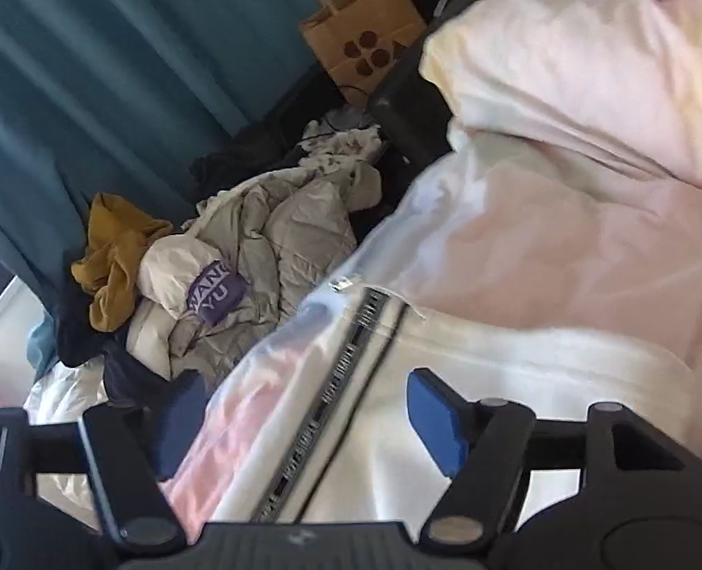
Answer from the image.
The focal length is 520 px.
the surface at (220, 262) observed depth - 90.9 cm.
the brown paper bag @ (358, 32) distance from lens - 122.7 cm.
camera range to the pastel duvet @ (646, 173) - 32.7 cm.
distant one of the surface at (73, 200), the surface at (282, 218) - The surface at (73, 200).
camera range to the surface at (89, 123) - 119.7 cm.
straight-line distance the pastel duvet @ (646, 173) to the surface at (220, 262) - 73.3 cm.
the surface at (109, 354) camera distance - 94.2 cm.
